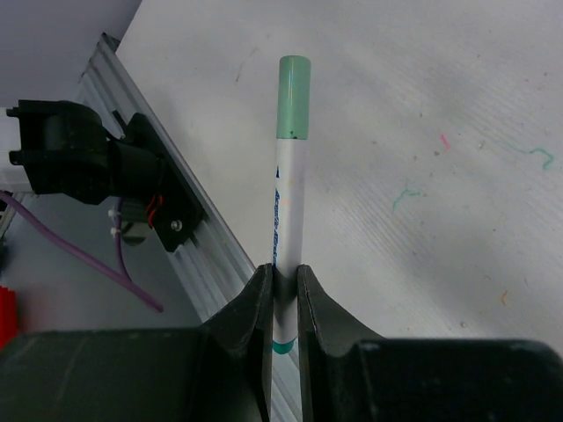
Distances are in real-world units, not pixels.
The estimated distance from the spot at (266, 83) to the spot at (248, 46) is 2 inches.
Seen from the camera, of the spot at (266, 83) and the spot at (416, 32) the further one is the spot at (266, 83).
Subtracting the depth of the spot at (276, 283) from that of the spot at (265, 194) gives 8 inches.
The spot at (367, 111) is at a depth of 11 inches.
In this image, the depth of the spot at (248, 46) is roughly 15 inches.
The depth of the spot at (288, 21) is 14 inches.
The segment joining the spot at (288, 21) and the spot at (265, 194) has a length of 7 inches.
The vector from the spot at (276, 283) to the spot at (416, 32) has a length of 10 inches.
